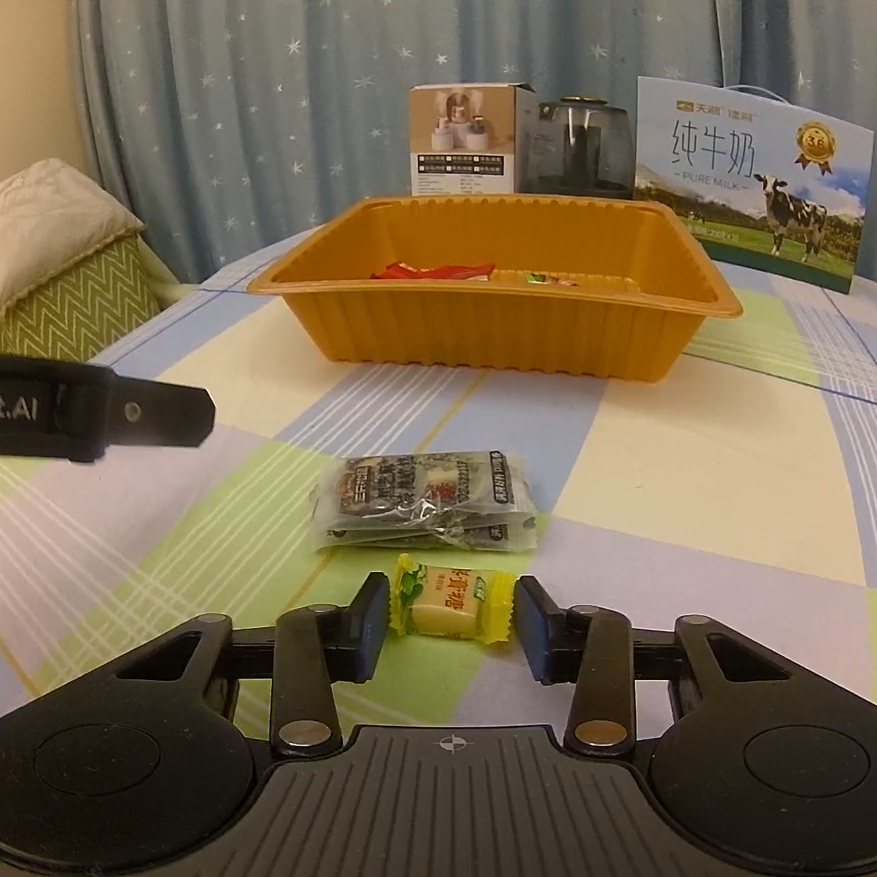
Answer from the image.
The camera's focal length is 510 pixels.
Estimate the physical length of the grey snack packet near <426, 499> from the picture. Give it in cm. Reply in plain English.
End to end, the grey snack packet near <426, 499> spans about 8.4 cm.
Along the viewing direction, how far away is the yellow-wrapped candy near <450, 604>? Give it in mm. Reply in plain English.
From the viewpoint of this photo, the yellow-wrapped candy near <450, 604> is 158 mm away.
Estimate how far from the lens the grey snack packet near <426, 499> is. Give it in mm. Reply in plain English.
Seen from the camera, the grey snack packet near <426, 499> lies at a depth of 186 mm.
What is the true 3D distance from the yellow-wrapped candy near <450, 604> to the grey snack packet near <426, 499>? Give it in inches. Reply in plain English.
The yellow-wrapped candy near <450, 604> and the grey snack packet near <426, 499> are 1.7 in apart.
